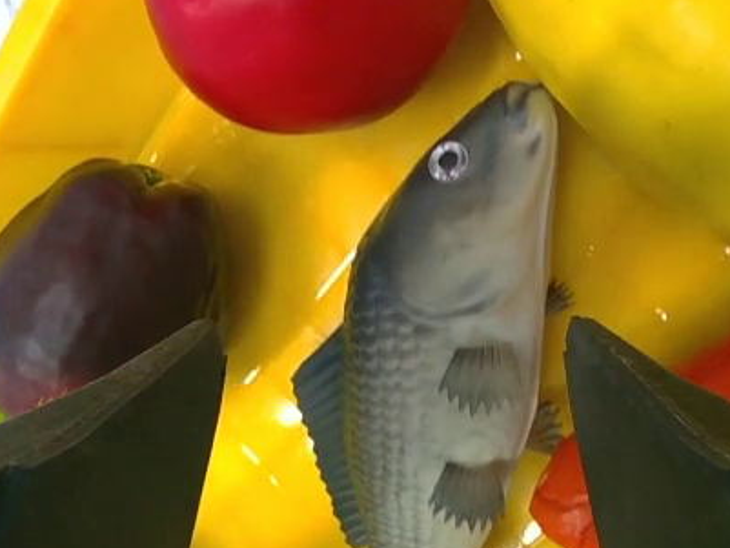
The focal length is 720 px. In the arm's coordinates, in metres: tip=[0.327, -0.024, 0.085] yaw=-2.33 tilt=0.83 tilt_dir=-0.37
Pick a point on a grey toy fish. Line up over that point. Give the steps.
Grey toy fish: pixel (423, 412)
Spot straight below the gripper: (443, 308)
Offset right in the image: about -0.006 m
Offset up in the image: about -0.027 m
Image right, in the arm's axes = (cos(yaw), sin(yaw)) = (cos(-2.33), sin(-2.33)) = (-0.688, -0.725)
Image up, in the arm's axes = (-sin(yaw), cos(yaw)) = (0.725, -0.688)
Move = offset right * image right + offset up * image up = -0.006 * (-0.688, -0.725) + (-0.027) * (0.725, -0.688) = (-0.015, 0.023) m
Target = tip + move = (0.327, -0.024) + (-0.015, 0.023) = (0.312, -0.001) m
Distance to move = sqrt((-0.015)^2 + 0.023^2) = 0.027 m
Already lined up (within 0.02 m)? 0.027 >= 0.02, so no
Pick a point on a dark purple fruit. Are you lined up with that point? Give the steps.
Dark purple fruit: pixel (102, 266)
Spot straight below the gripper: (443, 308)
Offset right in the image: about -0.087 m
Offset up in the image: about 0.010 m
Image right, in the arm's axes = (cos(yaw), sin(yaw)) = (cos(-2.33), sin(-2.33)) = (-0.688, -0.725)
Image up, in the arm's axes = (-sin(yaw), cos(yaw)) = (0.725, -0.688)
Move = offset right * image right + offset up * image up = -0.087 * (-0.688, -0.725) + 0.010 * (0.725, -0.688) = (0.067, 0.056) m
Target = tip + move = (0.327, -0.024) + (0.067, 0.056) = (0.394, 0.032) m
Distance to move = sqrt(0.067^2 + 0.056^2) = 0.087 m
Lined up (within 0.02 m)? 0.087 >= 0.02, so no
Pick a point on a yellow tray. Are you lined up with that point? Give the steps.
Yellow tray: pixel (79, 84)
Spot straight below the gripper: (443, 308)
Offset right in the image: about -0.106 m
Offset up in the image: about 0.059 m
Image right, in the arm's axes = (cos(yaw), sin(yaw)) = (cos(-2.33), sin(-2.33)) = (-0.688, -0.725)
Image up, in the arm's axes = (-sin(yaw), cos(yaw)) = (0.725, -0.688)
Move = offset right * image right + offset up * image up = -0.106 * (-0.688, -0.725) + 0.059 * (0.725, -0.688) = (0.116, 0.036) m
Target = tip + move = (0.327, -0.024) + (0.116, 0.036) = (0.443, 0.012) m
Distance to move = sqrt(0.116^2 + 0.036^2) = 0.121 m
Lined up (within 0.02 m)? 0.121 >= 0.02, so no
